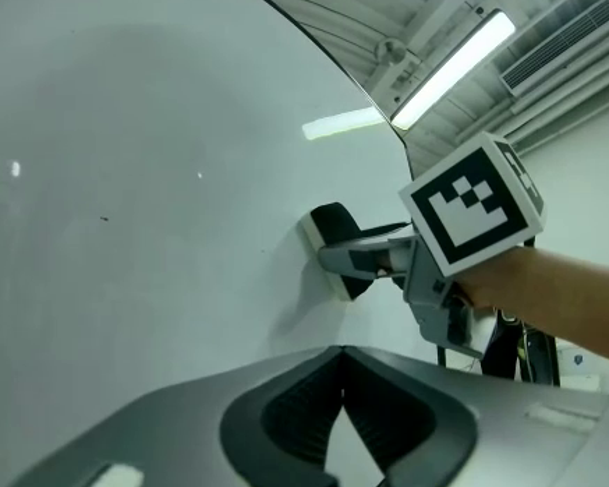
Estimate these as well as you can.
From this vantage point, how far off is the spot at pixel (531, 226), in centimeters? 6.8 cm
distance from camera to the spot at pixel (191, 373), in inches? 5.2 in
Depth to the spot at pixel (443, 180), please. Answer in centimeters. 10.0 cm
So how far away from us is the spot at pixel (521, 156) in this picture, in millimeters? 1197 mm
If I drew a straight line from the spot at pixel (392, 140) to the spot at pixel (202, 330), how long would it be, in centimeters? 61.3 cm
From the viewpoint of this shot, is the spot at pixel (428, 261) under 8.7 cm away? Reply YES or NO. NO
